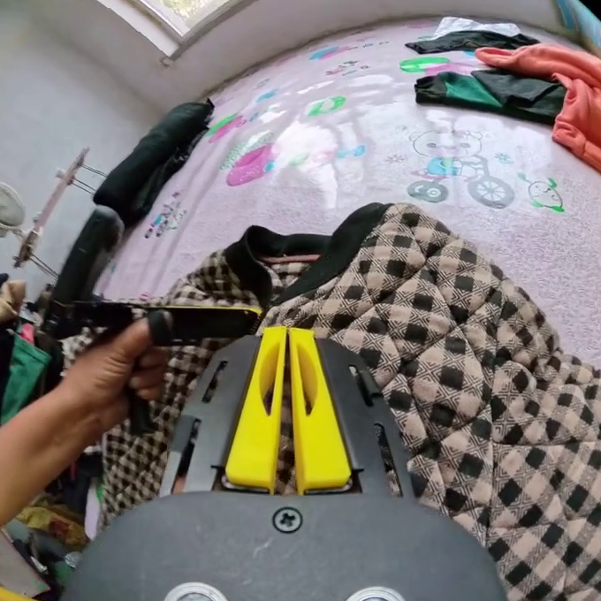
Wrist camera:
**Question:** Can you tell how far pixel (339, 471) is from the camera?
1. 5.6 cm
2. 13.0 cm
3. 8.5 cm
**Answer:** 1

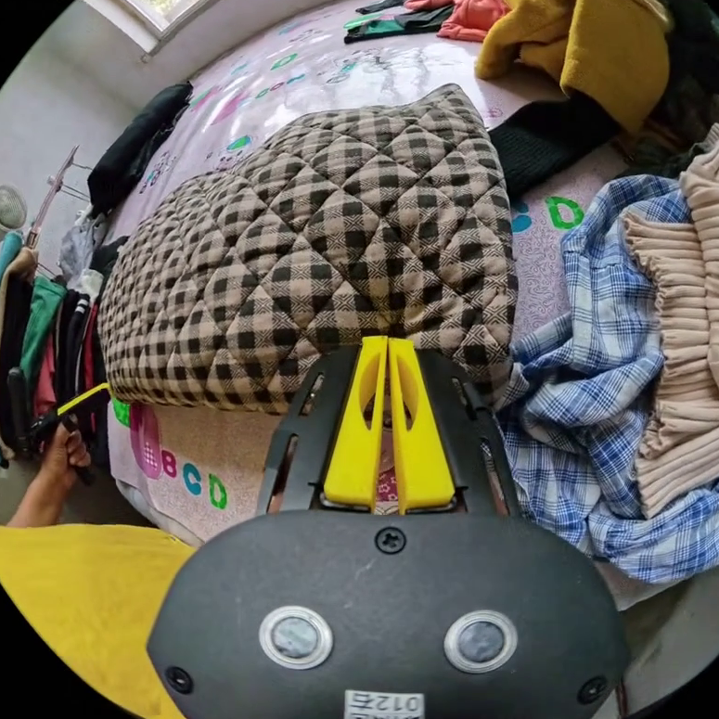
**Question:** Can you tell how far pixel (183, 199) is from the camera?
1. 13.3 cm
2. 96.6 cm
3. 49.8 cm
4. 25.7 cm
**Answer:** 4

